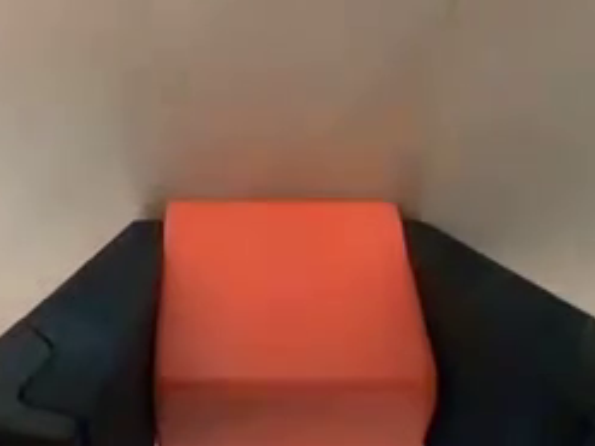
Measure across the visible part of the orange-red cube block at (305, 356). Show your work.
Physical span ~ 2.9 cm
Edges: (155, 356), (432, 356)
Span in the image = 432 - 155 = 277 px
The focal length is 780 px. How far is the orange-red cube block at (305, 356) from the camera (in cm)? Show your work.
Depth = focal length * physical span / span in the image = 780 * 2.9 / 277 = 8.2 cm
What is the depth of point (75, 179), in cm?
9.3
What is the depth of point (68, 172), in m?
0.093
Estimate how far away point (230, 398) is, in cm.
8.1
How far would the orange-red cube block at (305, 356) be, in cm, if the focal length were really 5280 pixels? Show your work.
Depth = focal length * physical span / span in the image = 5280 * 2.9 / 277 = 55.3 cm
